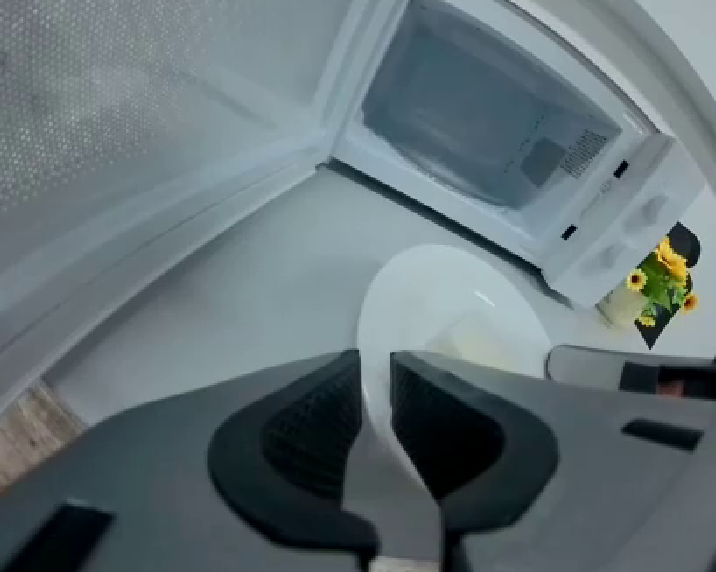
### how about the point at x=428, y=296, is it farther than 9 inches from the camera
no

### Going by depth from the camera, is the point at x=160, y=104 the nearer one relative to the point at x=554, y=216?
yes

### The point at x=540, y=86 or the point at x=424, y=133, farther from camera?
the point at x=424, y=133

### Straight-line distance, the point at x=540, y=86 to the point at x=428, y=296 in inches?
17.7 inches

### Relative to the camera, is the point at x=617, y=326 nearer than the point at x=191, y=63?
no

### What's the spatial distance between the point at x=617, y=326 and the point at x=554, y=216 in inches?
11.2 inches

